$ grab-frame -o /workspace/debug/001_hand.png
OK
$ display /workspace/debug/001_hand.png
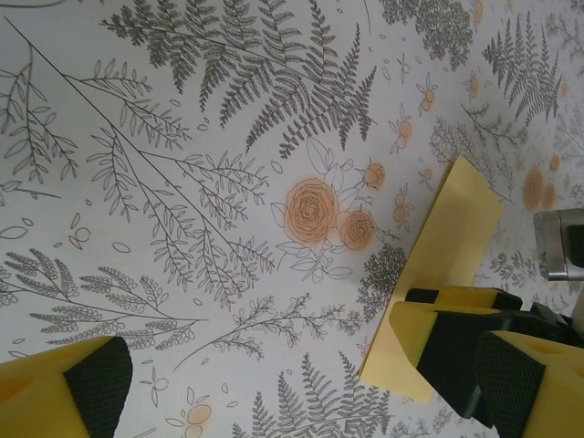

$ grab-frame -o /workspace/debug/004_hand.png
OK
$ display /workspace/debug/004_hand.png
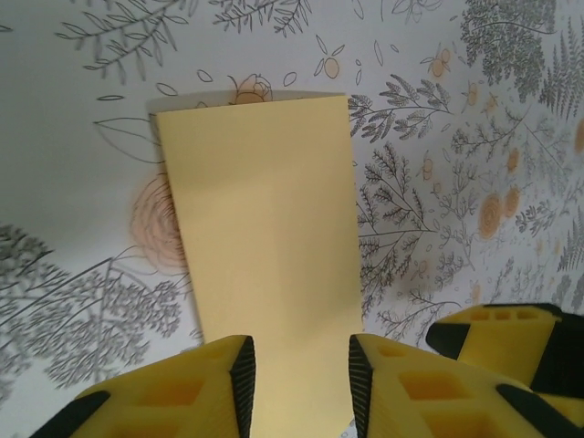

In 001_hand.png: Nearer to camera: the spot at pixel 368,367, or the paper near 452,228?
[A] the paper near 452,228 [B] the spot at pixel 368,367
B
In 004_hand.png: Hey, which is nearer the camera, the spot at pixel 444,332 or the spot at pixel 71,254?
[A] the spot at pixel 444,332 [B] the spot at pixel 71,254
B
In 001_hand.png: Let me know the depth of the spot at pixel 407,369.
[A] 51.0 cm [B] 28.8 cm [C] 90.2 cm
B
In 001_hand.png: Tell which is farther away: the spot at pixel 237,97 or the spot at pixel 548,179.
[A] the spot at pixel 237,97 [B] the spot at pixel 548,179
B
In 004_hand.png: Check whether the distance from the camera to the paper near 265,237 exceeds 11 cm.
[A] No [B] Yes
B
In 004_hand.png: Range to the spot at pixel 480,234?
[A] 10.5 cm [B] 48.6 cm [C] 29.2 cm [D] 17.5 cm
C
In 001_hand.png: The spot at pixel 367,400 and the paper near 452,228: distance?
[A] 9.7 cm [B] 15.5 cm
B
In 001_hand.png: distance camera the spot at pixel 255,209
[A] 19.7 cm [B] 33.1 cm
A
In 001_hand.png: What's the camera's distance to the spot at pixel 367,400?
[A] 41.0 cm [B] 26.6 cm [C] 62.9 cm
B
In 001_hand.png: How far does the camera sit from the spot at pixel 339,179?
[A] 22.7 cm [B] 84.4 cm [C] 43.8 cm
A
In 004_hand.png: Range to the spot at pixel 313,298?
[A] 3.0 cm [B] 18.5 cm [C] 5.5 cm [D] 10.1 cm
B
